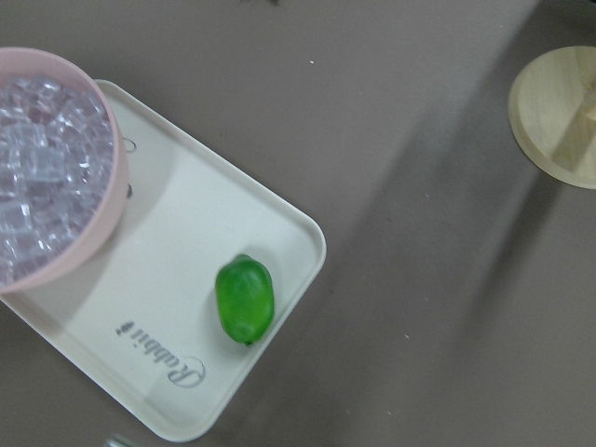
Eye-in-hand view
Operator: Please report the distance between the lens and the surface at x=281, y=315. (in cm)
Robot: 38.2 centimetres
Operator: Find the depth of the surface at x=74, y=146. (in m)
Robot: 0.359 metres
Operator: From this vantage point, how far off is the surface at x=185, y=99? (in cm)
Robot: 44.4 centimetres
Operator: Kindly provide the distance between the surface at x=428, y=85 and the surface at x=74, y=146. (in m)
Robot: 0.338 metres
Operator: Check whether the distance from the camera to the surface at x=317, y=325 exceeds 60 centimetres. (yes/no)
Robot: No
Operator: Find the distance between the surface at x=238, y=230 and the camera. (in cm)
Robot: 40.4 centimetres
